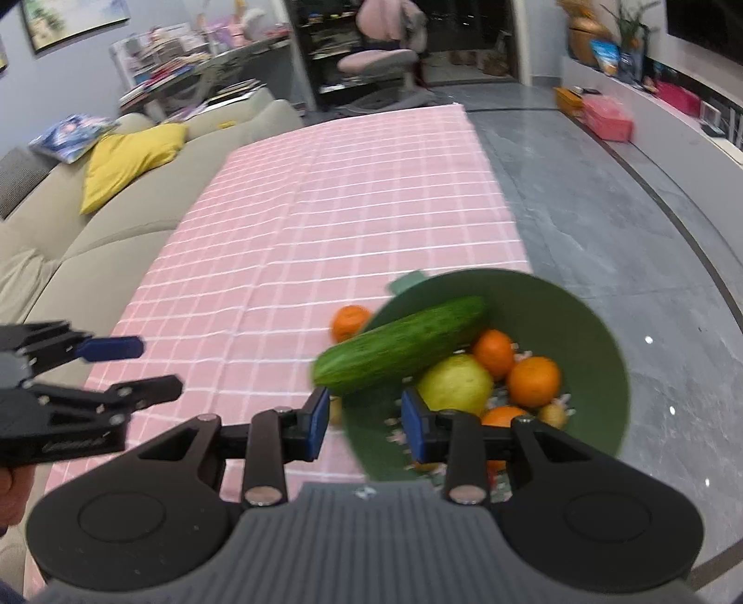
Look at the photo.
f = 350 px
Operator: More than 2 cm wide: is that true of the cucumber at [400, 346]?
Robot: Yep
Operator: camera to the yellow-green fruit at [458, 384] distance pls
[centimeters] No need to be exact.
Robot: 23 cm
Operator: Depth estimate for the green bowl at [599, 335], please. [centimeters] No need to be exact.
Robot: 21 cm
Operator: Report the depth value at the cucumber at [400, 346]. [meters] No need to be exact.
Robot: 0.22 m
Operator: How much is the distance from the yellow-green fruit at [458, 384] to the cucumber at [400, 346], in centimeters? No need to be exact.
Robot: 5 cm
